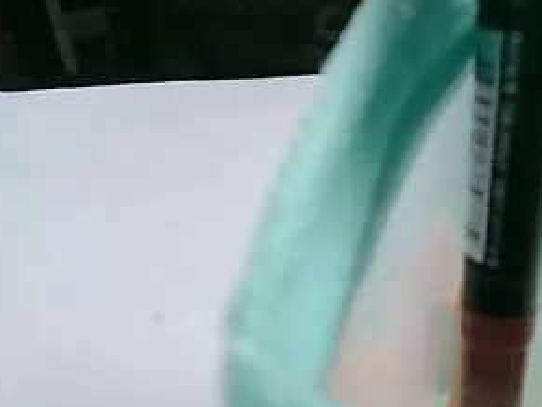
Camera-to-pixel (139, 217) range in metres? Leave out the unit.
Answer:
0.41
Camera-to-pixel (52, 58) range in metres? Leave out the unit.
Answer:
1.24
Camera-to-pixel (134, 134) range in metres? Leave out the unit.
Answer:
0.46
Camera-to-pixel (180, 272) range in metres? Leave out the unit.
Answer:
0.38
